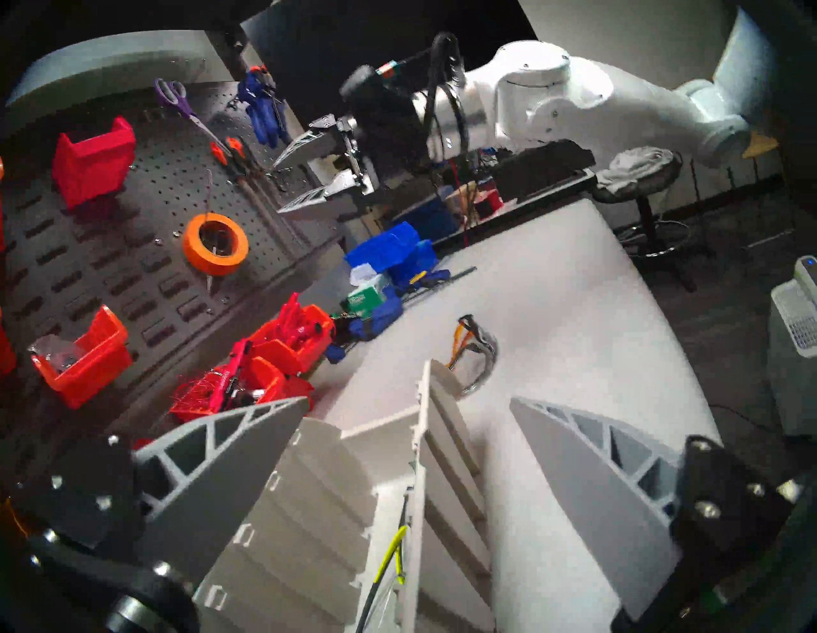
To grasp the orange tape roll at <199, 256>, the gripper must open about twelve centimetres.
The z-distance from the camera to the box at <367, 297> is eighty-one centimetres.
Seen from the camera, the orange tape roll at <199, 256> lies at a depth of fifty centimetres.
